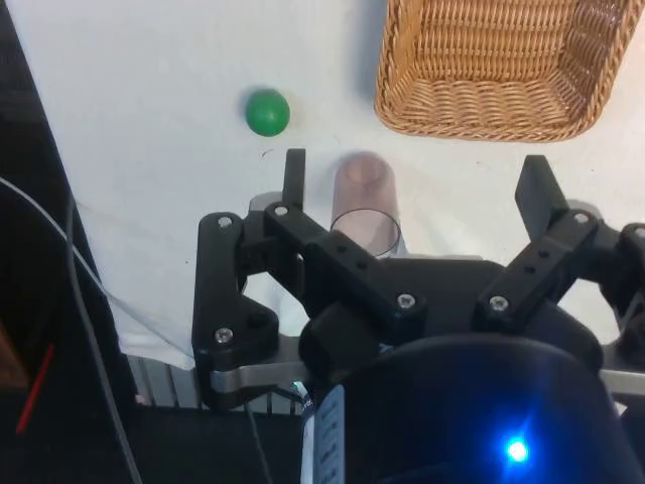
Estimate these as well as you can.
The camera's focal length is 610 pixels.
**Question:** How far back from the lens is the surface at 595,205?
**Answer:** The camera is 68.4 cm from the surface at 595,205.

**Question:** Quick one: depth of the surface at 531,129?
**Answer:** Roughly 55.0 cm from the viewpoint.

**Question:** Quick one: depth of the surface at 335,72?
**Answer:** Its depth is about 58.1 cm.

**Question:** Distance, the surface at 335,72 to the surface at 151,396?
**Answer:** Approximately 68.8 cm.

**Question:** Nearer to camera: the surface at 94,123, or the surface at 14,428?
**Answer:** Going with the surface at 94,123.

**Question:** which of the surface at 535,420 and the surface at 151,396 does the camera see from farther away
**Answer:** the surface at 151,396

